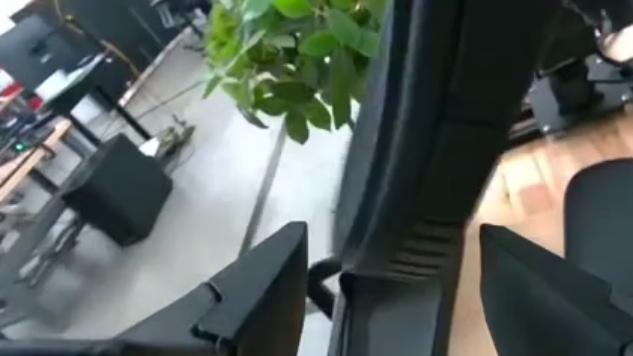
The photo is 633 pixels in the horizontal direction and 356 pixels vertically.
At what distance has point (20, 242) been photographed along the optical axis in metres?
3.244

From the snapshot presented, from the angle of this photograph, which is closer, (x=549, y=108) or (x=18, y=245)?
(x=549, y=108)

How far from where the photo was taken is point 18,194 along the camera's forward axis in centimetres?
337.2

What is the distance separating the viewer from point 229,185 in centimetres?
333.2

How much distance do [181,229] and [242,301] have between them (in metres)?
3.341

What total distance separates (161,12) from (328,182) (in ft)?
11.337

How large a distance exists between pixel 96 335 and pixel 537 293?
3.240m

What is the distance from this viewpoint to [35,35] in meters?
3.818

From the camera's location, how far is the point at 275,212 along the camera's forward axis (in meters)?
2.731

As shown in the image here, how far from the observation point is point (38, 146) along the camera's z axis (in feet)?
11.386

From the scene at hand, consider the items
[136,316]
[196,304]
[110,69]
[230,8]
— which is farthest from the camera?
[110,69]

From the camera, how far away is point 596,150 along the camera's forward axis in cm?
61.6

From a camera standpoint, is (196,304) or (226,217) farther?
(226,217)

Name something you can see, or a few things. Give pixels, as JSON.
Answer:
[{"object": "sole", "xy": [429, 114]}]

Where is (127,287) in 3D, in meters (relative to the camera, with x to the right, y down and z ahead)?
(-1.160, 0.675, 3.122)

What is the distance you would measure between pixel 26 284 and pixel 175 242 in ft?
3.288

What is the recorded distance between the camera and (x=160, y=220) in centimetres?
358.7

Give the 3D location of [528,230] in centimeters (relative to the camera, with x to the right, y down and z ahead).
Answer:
(26.7, 6.6, 59.5)
